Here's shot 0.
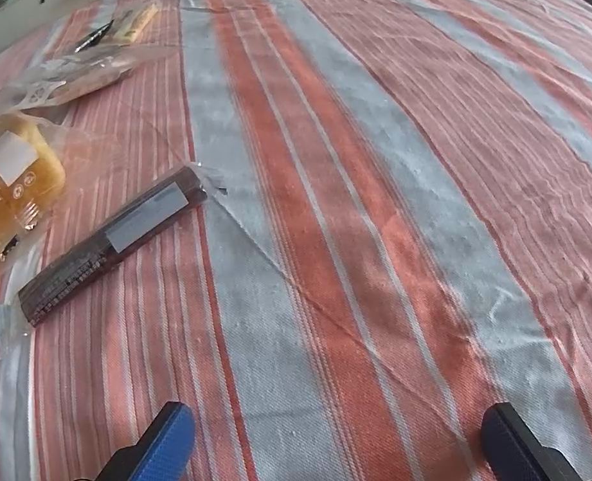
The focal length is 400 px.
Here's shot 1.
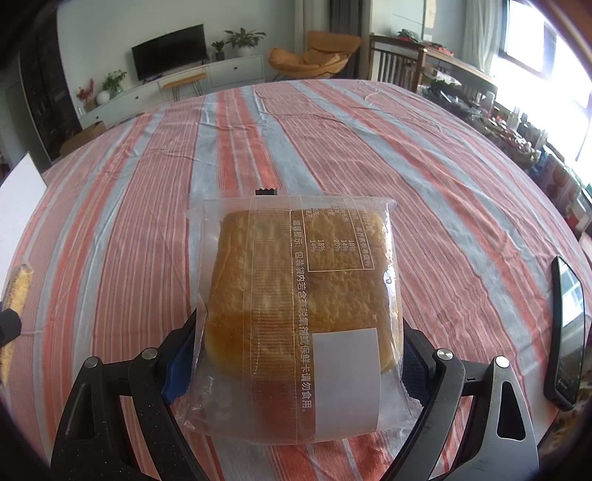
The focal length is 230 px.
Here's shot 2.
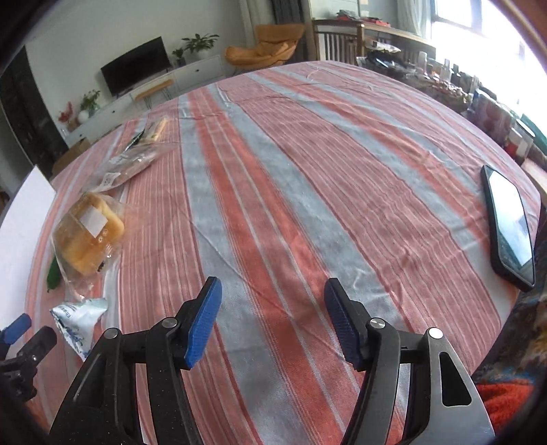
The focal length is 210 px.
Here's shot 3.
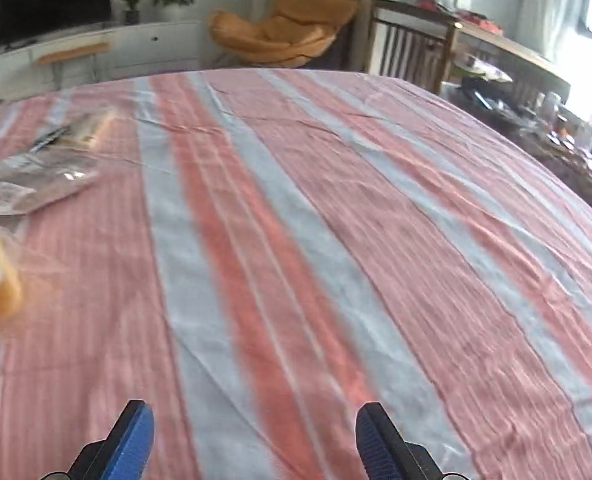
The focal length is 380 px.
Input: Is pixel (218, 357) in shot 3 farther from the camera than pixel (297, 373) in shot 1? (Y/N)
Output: Y
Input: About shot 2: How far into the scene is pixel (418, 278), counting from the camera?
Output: 4.6 inches
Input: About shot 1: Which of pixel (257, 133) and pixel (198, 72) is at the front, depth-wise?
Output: Pixel (257, 133)
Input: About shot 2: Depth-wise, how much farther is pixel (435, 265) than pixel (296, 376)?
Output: 0.9 inches
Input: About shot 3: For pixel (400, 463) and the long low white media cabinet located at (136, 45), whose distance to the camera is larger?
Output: The long low white media cabinet located at (136, 45)
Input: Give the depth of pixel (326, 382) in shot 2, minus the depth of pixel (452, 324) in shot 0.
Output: -1.3 inches
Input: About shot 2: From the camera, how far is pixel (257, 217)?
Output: 6.7 inches
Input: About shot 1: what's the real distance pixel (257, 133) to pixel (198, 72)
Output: 100.7 inches
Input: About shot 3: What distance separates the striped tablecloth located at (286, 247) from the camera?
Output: 8.8 inches
